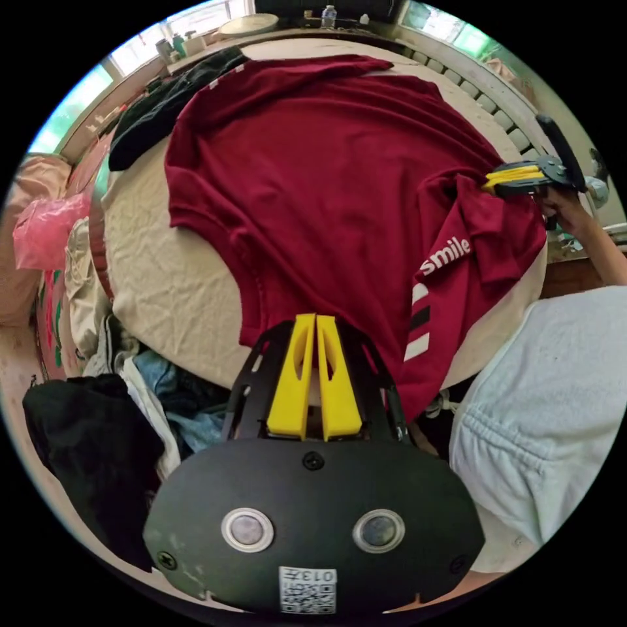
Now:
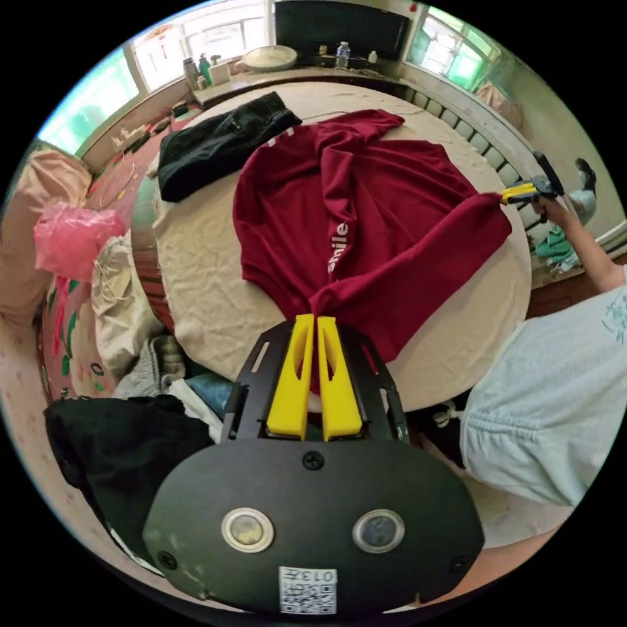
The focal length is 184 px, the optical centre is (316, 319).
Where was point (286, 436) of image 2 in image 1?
on the gripper
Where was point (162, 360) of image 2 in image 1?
[119, 338]
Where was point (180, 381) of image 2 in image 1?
[129, 359]
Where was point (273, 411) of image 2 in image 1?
on the gripper
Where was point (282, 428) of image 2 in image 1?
on the gripper
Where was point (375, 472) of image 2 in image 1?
on the gripper
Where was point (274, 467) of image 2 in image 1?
on the gripper
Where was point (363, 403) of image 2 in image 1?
on the gripper
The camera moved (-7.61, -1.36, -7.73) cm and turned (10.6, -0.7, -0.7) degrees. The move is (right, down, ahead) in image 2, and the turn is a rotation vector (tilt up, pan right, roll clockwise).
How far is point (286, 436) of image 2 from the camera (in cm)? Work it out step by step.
Match in image 1: it moves with the camera, so can't triangulate
Depth by eye ~ 6.0 cm
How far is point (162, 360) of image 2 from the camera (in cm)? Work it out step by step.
Match in image 1: (119, 338)
Lens distortion: too large to triangulate
Depth by eye ~ 30.3 cm
